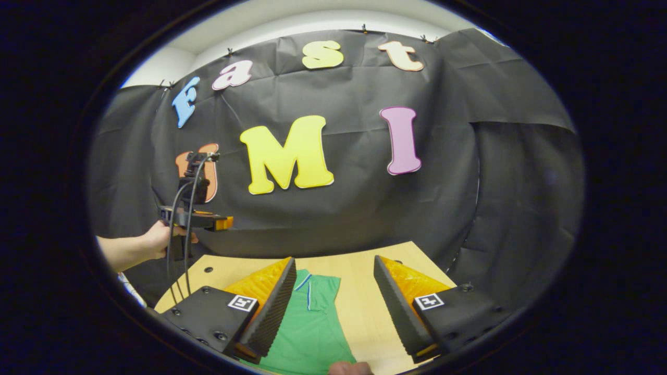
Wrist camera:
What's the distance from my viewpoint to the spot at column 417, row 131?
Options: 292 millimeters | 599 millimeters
599 millimeters
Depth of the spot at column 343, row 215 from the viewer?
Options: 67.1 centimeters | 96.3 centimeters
67.1 centimeters
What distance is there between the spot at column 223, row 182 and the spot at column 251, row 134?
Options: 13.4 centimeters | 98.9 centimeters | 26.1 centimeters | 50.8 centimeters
26.1 centimeters
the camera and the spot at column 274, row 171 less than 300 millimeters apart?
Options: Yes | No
No
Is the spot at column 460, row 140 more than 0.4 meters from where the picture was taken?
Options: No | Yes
Yes
